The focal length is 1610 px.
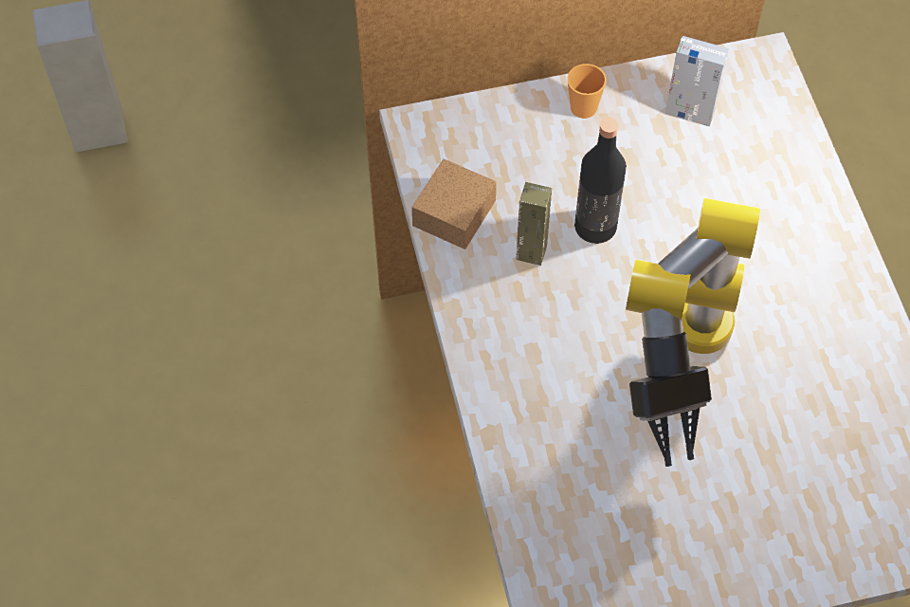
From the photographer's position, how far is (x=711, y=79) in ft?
9.385

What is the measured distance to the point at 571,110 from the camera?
2.994 meters

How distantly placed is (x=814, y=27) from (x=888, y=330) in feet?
5.553

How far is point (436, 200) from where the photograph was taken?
2821 millimetres

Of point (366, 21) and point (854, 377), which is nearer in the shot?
point (854, 377)

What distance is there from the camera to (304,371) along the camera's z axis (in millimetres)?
3741

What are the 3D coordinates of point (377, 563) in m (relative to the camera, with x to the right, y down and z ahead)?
(-0.168, 0.566, 3.503)

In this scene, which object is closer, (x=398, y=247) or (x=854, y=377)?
(x=854, y=377)

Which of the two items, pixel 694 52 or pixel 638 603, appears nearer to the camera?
pixel 638 603

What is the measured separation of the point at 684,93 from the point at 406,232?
0.898 metres

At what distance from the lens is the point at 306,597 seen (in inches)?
136.41

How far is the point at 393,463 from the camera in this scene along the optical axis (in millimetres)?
3623

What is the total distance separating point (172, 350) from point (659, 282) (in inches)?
64.13

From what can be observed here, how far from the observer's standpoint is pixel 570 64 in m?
3.220

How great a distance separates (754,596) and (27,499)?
1.773 metres

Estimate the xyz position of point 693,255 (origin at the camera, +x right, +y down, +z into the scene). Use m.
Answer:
(0.367, -0.074, 2.479)

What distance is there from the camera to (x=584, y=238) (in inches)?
112.12

